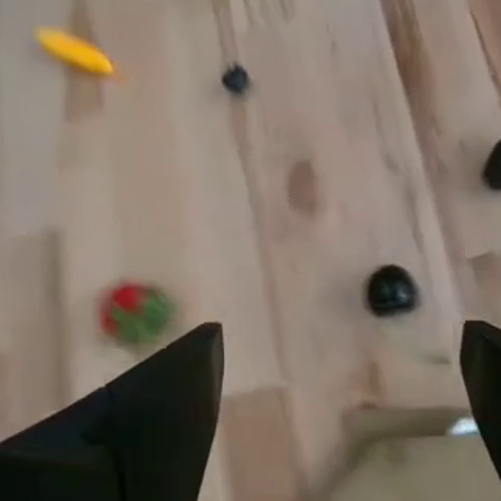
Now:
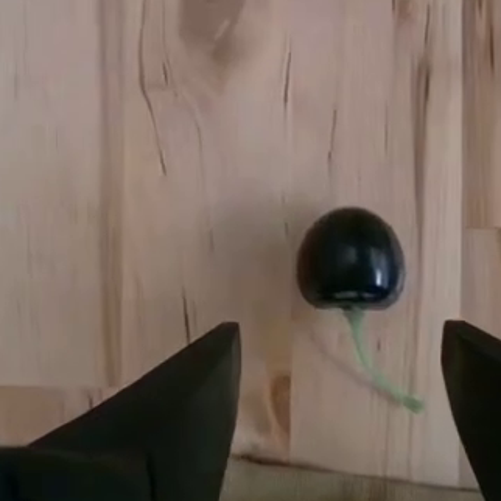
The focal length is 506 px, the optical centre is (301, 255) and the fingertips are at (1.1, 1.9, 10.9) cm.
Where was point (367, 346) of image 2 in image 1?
[411, 335]
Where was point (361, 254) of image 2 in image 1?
[392, 287]
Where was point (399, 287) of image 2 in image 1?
[418, 300]
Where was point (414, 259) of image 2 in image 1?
[426, 285]
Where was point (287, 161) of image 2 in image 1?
[351, 252]
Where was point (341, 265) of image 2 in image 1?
[383, 293]
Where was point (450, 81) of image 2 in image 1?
[425, 196]
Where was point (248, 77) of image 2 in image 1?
[324, 218]
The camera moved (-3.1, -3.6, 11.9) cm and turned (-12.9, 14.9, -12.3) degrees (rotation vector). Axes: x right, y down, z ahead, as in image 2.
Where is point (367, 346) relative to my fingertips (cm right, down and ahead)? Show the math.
Same point in image 1: (411, 335)
Lens distortion: small
Corrected for the turn = (411, 335) rotated by (12.9, -14.9, 12.3) degrees = (271, 227)
Shift in y = 227 - 346 = -119 px
Pixels from centre = 227 - 255 = -28 px
Depth = (focal length * move down - pixels from centre * move ahead) / shift = (506 * (-3.6) - (-28) * 11.9) / (-119) = (-1821.6 - (-333.2)) / (-119) = -1488.4 / (-119) = 12.5 cm
Right of the camera = (x - centre x) * depth / focal length = (367 - 301) * 12.5 / 506 = 1.6 cm
Down from the camera = (y - centre y) * depth / focal length = (346 - 255) * 12.5 / 506 = 2.2 cm
Offset = (right, down, depth) - fingertips = (1.6, 2.2, 12.5) - (1.1, 1.9, 10.9) = (0.5, 0.3, 1.6) cm
Between the fingers? maybe
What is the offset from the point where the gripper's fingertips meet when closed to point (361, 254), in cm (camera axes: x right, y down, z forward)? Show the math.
Same point in image 1: (392, 287)
Lens distortion: small
Corrected for the turn = (392, 287) rotated by (12.9, -14.9, 12.3) degrees = (263, 177)
Shift in x = 263 - 361 = -98 px
Pixels from centre = 263 - 301 = -38 px
Depth = (focal length * move right - pixels from centre * move ahead) / shift = (506 * (-3.1) - (-38) * 11.9) / (-98) = (-1568.6 - (-452.2)) / (-98) = -1116.4 / (-98) = 11.4 cm
Right of the camera = (x - centre x) * depth / focal length = (361 - 301) * 11.4 / 506 = 1.4 cm
Down from the camera = (y - centre y) * depth / focal length = (254 - 255) * 11.4 / 506 = 0.0 cm
Offset = (right, down, depth) - fingertips = (1.4, 0.0, 11.4) - (1.1, 1.9, 10.9) = (0.3, -1.9, 0.5) cm
Between the fingers? maybe
